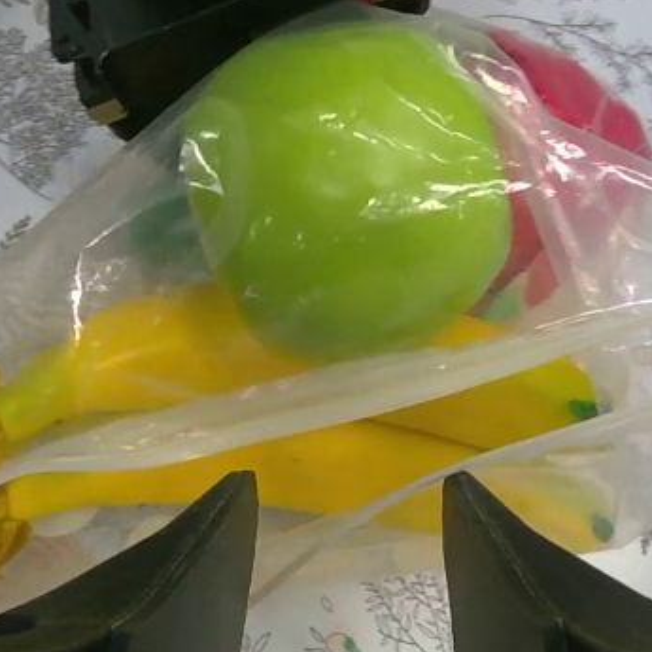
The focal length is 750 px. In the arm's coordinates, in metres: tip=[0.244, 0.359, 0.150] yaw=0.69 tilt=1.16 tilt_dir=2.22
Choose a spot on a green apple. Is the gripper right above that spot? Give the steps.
Green apple: pixel (348, 184)
Going straight down, the gripper lands at: (314, 544)
Offset right in the image ≈ -0.002 m
Offset up in the image ≈ 0.061 m
Image right, in the arm's axes = (cos(yaw), sin(yaw)) = (cos(0.69), sin(0.69)) = (0.771, 0.637)
Image up, in the arm's axes = (-sin(yaw), cos(yaw)) = (-0.637, 0.771)
Move = offset right × image right + offset up × image up = -0.002 × (0.771, 0.637) + 0.061 × (-0.637, 0.771) = (-0.040, 0.046) m
Goal = tip + move = (0.244, 0.359) + (-0.040, 0.046) = (0.204, 0.405) m
Length of the move = √((-0.040)² + 0.046²) = 0.061 m
Lined up (within 0.02 m)? 0.061 ≥ 0.02, so no
